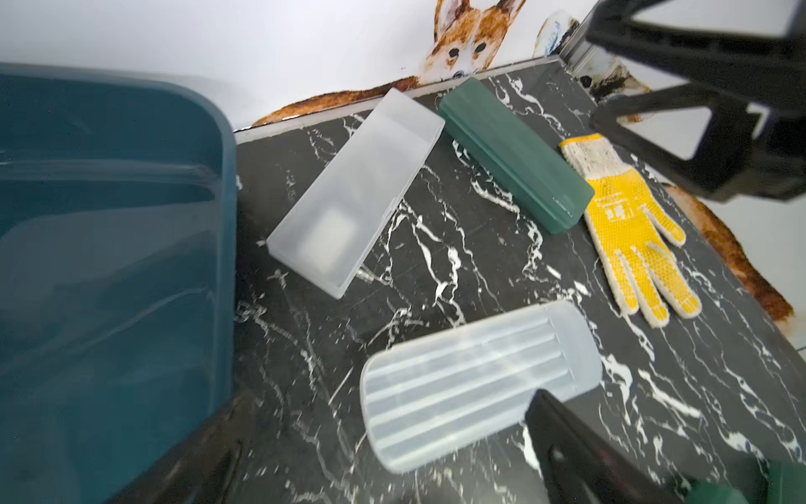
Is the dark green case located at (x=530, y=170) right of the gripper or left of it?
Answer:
Right
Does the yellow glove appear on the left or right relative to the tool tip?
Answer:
Right
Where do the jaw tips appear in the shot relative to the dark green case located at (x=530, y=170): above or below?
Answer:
Below
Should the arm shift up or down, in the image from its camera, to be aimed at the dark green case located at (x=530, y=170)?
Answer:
Up
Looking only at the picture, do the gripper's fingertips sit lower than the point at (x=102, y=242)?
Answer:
Yes
